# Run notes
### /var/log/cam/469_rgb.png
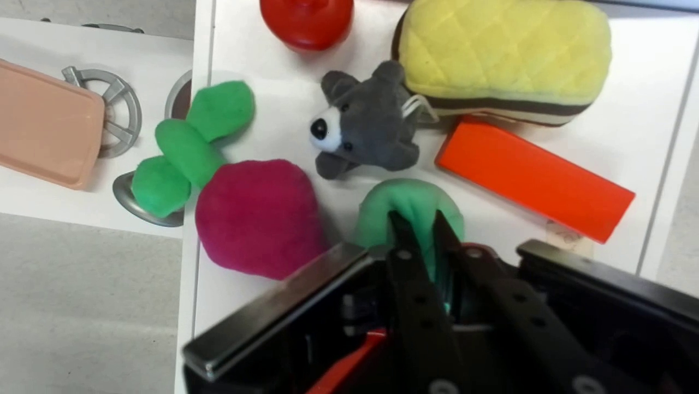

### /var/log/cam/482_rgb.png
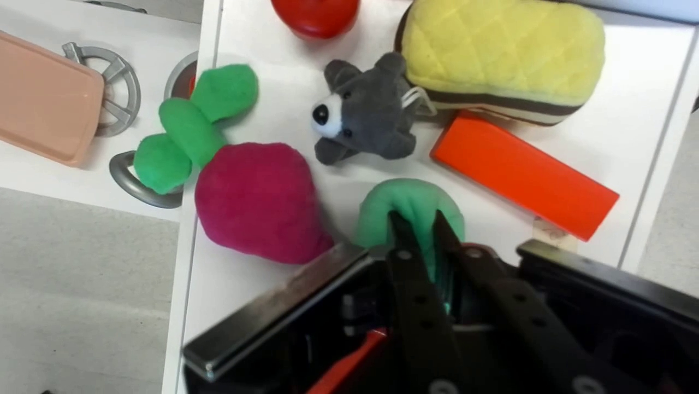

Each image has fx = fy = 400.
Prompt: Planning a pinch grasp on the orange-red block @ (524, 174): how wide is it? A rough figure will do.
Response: Around 29 mm

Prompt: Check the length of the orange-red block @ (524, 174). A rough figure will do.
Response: Around 92 mm

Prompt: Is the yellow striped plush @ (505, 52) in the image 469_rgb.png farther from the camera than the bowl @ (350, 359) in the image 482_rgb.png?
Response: Yes

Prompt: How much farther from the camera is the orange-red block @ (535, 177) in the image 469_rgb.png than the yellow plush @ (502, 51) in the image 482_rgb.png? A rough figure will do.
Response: 34 mm

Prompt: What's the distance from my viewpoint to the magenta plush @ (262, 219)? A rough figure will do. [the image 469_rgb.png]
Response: Around 183 mm

